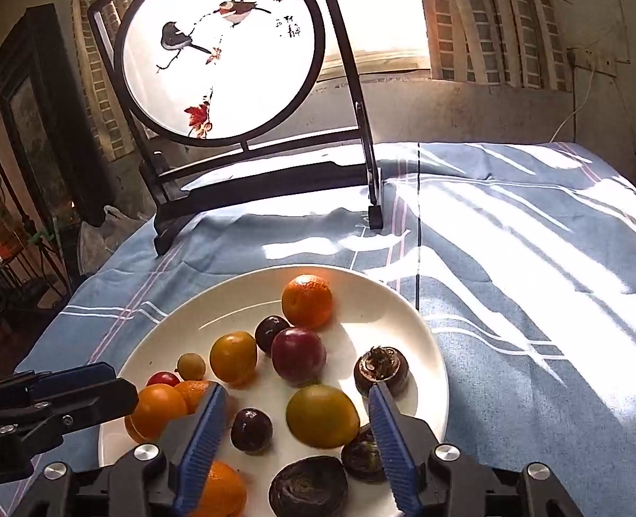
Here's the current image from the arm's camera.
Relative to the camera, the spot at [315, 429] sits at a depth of 15.4 cm.
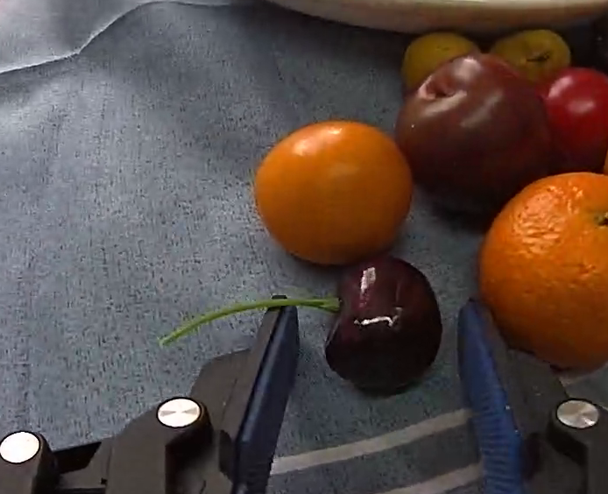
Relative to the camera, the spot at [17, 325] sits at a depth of 13.9 cm.
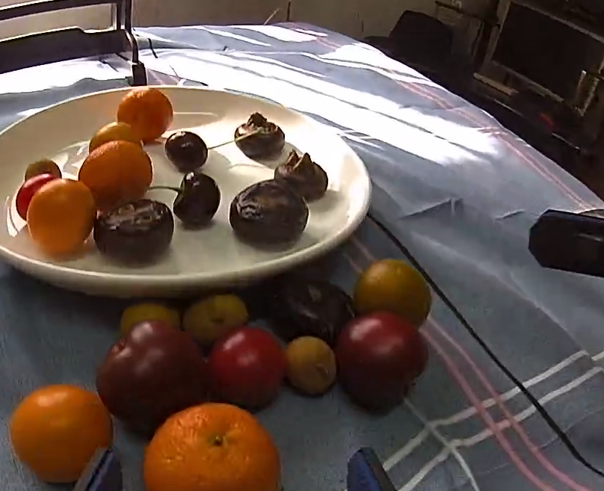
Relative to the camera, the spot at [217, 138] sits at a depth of 36.1 cm.
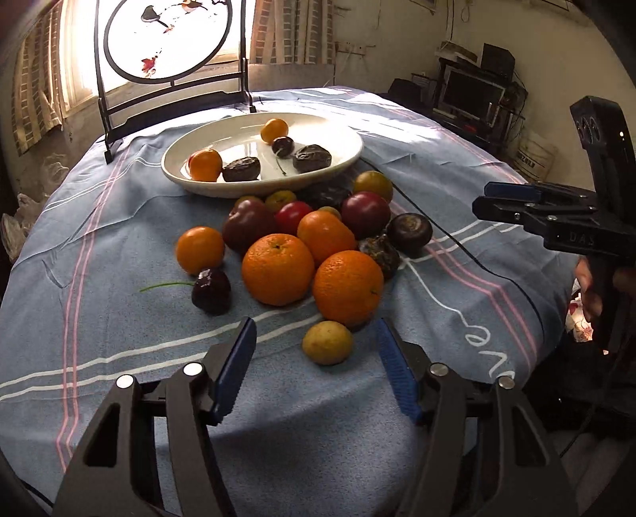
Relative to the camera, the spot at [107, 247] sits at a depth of 18.2 cm.
